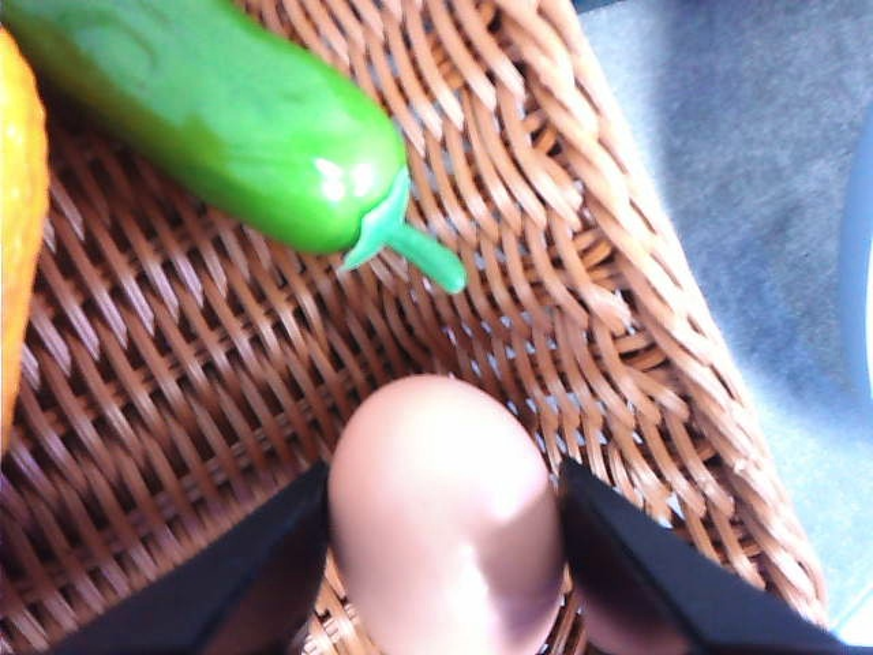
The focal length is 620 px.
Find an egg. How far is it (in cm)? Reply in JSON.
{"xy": [446, 531], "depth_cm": 9.5}
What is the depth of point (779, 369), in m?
0.207
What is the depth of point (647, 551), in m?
0.087
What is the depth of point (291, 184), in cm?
10.2
